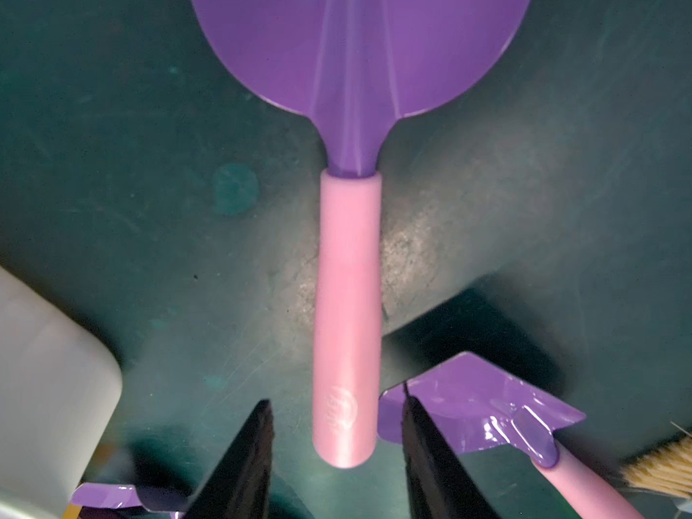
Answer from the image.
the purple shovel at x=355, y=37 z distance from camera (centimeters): 7.3
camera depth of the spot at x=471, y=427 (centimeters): 16.4
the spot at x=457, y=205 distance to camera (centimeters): 10.4
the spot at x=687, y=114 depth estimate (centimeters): 8.4
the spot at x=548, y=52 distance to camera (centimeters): 7.7
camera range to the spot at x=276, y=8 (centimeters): 7.0
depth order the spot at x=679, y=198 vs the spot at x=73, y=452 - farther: spot at x=73, y=452
